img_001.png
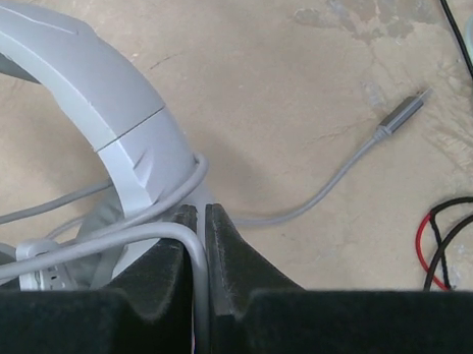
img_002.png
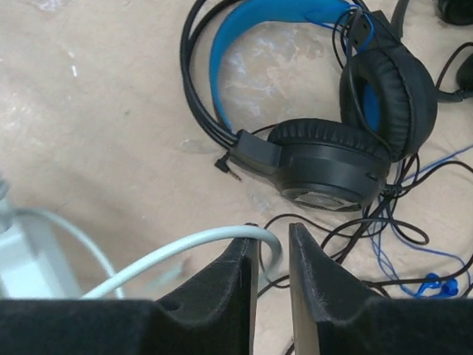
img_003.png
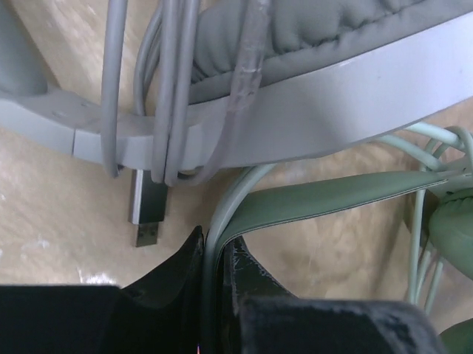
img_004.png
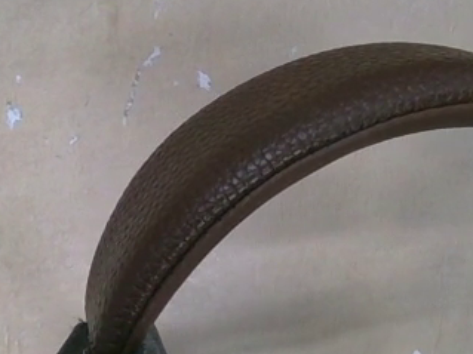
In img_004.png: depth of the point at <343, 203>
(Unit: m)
~0.275 metres
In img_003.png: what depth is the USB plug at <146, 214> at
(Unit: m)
~0.145 metres
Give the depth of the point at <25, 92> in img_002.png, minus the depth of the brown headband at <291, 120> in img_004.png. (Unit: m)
0.225 metres
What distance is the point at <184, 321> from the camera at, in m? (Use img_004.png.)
~0.252 metres
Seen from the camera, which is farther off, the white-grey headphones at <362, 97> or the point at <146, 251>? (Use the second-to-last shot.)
the point at <146, 251>
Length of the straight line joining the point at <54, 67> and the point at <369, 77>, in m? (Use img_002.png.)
~0.257 metres
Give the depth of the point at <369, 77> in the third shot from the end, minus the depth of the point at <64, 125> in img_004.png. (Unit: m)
0.085 metres
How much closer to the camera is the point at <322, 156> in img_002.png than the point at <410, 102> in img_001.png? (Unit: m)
0.060 metres
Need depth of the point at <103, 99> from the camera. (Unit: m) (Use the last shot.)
~0.227 metres
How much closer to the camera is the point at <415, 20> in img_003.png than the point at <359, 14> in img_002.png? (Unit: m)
0.260 metres
